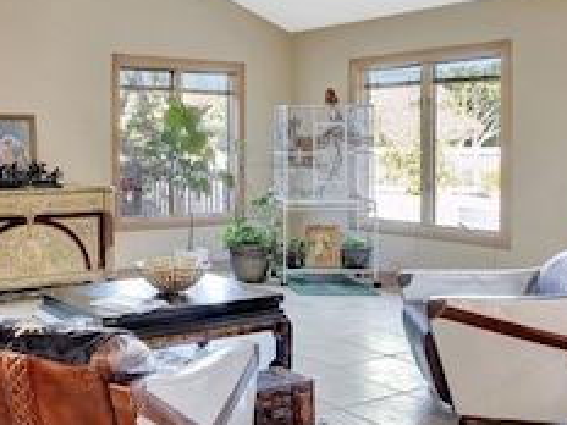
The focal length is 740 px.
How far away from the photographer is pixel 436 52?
725 cm

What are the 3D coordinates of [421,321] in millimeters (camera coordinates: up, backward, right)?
(-525, -4037, 633)

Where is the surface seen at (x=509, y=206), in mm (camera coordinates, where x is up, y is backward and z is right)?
(81, -6918, 1791)

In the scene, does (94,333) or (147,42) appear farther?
(147,42)

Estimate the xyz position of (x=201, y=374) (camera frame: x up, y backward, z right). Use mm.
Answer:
(-491, -2309, -260)

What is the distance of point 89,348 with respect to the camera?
210cm

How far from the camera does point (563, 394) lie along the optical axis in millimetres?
3908

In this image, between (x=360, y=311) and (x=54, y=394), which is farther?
(x=360, y=311)

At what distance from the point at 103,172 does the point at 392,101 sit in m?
2.93

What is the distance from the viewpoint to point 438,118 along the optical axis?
7.44 meters

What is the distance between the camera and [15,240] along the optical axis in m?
5.79

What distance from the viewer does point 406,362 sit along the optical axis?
16.4 ft

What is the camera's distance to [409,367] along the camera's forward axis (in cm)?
489

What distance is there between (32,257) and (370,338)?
8.74 feet

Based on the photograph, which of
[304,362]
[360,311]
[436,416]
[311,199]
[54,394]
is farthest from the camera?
[311,199]

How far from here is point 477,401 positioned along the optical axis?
392 cm

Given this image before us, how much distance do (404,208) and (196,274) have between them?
4.25 m

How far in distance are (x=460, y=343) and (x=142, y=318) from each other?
1493 mm

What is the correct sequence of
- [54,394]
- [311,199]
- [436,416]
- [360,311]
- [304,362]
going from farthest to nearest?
1. [311,199]
2. [360,311]
3. [304,362]
4. [436,416]
5. [54,394]

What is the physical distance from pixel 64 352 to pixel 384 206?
19.9ft

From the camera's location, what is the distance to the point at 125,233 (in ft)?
23.4

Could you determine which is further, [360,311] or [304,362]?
[360,311]

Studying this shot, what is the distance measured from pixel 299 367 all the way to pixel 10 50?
3.67 meters
